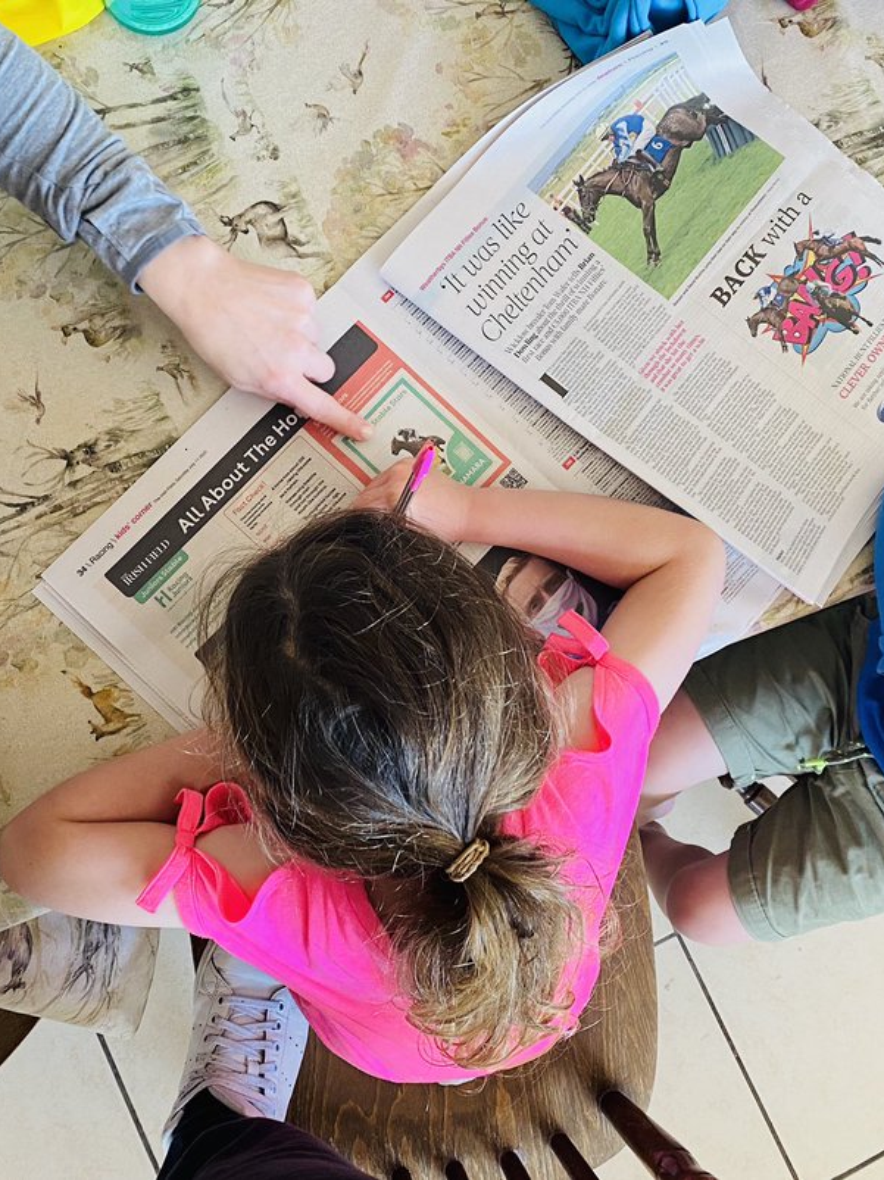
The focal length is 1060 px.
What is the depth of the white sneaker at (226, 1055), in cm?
93.5
